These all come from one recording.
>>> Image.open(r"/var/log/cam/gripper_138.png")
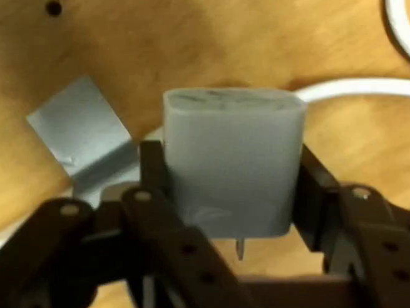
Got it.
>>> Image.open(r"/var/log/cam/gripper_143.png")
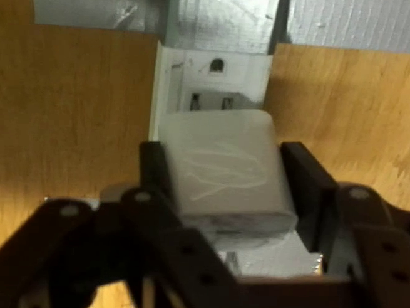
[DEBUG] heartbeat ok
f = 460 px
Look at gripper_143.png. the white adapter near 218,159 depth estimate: 16.0 centimeters
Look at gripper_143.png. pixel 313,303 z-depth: 9.2 centimeters
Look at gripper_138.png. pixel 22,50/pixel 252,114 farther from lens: Pixel 22,50
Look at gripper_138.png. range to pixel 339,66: 29.4 centimeters
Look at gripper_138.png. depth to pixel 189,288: 8.2 centimeters
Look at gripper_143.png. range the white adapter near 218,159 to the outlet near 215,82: 3.7 centimeters
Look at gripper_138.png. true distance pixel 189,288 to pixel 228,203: 6.8 centimeters
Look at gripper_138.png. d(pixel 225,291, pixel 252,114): 7.0 centimeters
